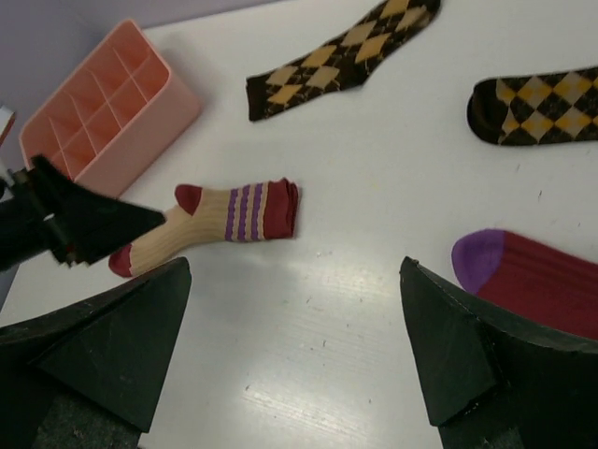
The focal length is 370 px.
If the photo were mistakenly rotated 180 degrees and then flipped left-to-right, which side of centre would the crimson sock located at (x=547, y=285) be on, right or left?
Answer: Right.
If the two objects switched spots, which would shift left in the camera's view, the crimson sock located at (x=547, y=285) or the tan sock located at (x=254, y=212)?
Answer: The crimson sock.
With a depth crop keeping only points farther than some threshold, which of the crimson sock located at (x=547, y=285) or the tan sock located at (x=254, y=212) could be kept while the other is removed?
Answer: The tan sock.
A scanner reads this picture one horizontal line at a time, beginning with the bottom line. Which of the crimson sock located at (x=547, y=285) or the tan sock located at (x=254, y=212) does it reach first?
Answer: The crimson sock.
